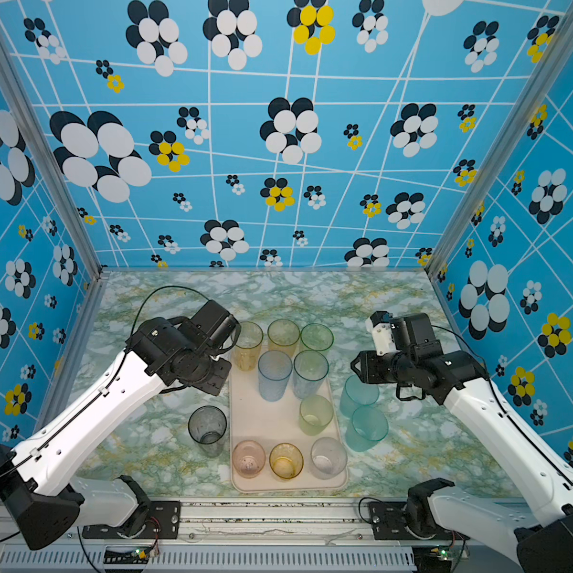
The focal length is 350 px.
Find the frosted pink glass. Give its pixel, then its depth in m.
(249, 457), 0.828 m
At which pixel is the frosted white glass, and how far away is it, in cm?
(328, 459), 82.5 cm
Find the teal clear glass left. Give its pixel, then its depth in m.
(311, 365), 0.870 m
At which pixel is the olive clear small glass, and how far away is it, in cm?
(286, 461), 82.5 cm
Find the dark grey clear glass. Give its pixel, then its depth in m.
(208, 432), 0.867 m
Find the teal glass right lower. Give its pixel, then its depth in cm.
(371, 427), 81.5 cm
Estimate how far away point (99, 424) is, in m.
0.42
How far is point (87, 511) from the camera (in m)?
0.52
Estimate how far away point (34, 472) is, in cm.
39.2
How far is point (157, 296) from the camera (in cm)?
115.5
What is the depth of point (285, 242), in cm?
119.6
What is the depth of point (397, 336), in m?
0.64
